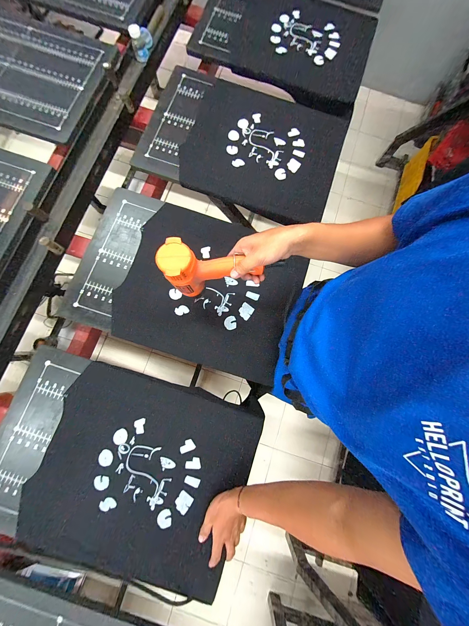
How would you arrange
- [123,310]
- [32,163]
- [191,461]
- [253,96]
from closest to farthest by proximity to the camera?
[191,461]
[123,310]
[32,163]
[253,96]

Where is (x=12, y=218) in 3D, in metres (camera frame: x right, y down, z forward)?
(-0.626, -0.267, 0.606)

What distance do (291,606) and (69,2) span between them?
294.7 centimetres

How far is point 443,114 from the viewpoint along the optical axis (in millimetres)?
1480

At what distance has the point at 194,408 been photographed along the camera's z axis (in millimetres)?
578

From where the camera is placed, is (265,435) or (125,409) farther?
(265,435)

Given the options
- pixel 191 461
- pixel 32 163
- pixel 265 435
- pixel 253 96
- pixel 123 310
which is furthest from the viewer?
pixel 265 435

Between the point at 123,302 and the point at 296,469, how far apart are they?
55.33 inches

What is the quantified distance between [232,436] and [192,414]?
0.386 feet

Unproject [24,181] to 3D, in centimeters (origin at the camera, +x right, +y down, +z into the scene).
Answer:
(-61.4, -38.3, 62.7)

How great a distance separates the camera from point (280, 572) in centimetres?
137.5

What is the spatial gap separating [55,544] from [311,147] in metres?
1.238

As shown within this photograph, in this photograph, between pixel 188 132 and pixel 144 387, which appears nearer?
pixel 144 387

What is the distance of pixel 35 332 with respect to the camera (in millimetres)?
1361

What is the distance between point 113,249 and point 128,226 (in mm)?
77

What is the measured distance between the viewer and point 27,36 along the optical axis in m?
0.728

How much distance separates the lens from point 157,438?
525 millimetres

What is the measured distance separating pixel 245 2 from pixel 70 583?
1.866m

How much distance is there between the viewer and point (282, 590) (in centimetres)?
130.8

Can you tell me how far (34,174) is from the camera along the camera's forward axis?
625 mm

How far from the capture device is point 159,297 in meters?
0.582

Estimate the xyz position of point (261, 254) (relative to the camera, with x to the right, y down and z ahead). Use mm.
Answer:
(44, -95, 348)

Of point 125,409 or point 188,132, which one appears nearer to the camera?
point 125,409
